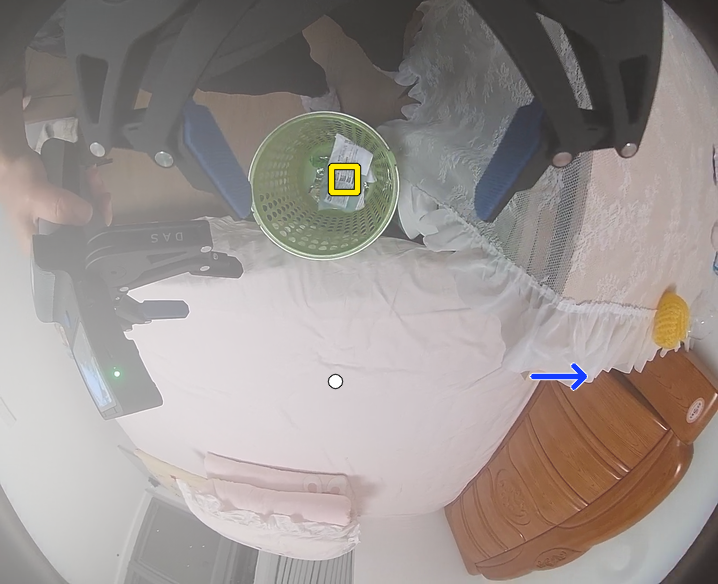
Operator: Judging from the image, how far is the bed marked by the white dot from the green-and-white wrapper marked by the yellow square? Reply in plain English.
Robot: The distance is about 501 mm.
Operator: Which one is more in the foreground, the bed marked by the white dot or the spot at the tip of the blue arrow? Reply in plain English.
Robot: The spot at the tip of the blue arrow is the nearer one.
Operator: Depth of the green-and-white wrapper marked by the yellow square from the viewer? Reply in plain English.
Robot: Depth: 629 mm.
